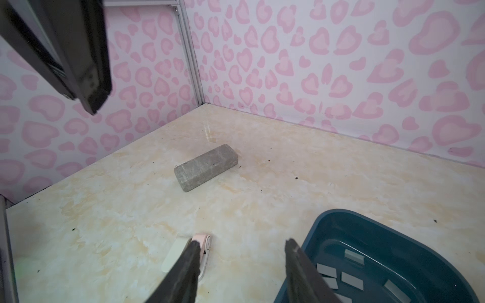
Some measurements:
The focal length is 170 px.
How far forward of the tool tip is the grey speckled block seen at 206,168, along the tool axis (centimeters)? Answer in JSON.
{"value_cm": 29.8}
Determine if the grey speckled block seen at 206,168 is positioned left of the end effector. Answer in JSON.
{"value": true}
